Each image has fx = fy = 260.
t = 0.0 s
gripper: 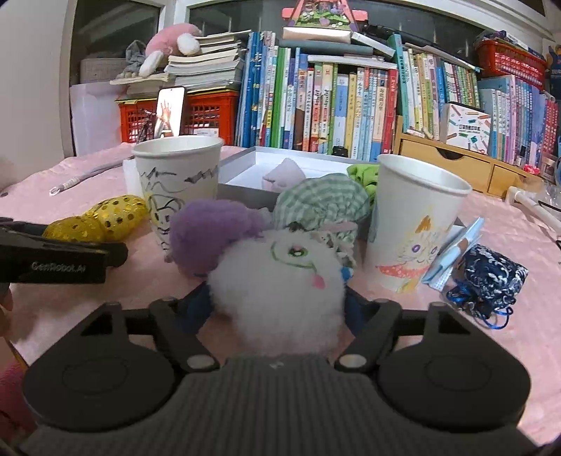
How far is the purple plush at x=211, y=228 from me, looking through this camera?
That's 0.151 meters.
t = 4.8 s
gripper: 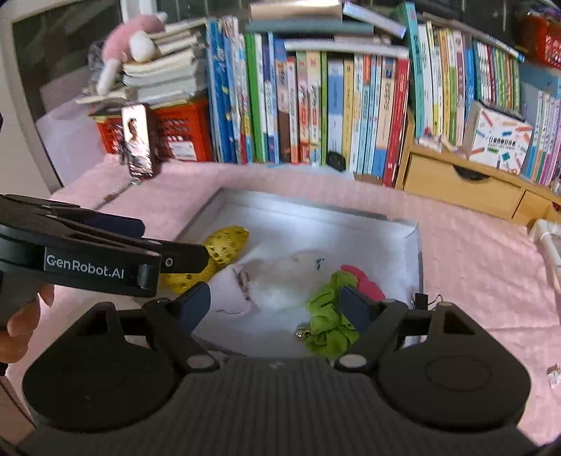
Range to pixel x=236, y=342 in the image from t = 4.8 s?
Pixel x=236, y=342 in the image from t = 4.8 s sits about 0.241 meters away.
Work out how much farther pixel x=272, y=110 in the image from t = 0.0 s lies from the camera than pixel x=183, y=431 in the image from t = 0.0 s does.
Approximately 0.531 meters.
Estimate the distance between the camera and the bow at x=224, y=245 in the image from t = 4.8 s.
Roughly 0.280 meters.
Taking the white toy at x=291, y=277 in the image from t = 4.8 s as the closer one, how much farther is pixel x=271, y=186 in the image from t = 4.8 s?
Pixel x=271, y=186 in the image from t = 4.8 s sits 0.224 meters further back.
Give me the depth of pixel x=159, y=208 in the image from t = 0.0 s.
The camera is 0.180 meters from pixel x=159, y=208 in the image from t = 0.0 s.
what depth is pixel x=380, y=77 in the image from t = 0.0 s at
It's 0.481 meters away.
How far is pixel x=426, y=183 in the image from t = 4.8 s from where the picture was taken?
The depth is 0.385 meters.
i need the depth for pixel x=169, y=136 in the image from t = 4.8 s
The camera is 0.502 meters from pixel x=169, y=136 in the image from t = 4.8 s.
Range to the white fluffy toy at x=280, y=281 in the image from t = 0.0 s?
About 0.116 meters from the camera.
